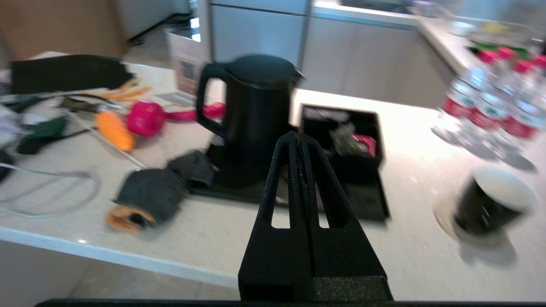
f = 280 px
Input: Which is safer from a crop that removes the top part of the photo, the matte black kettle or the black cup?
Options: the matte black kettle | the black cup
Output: the black cup
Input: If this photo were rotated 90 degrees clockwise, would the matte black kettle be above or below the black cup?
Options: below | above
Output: above
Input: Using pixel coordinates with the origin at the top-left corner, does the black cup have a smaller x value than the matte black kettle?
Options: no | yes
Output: no
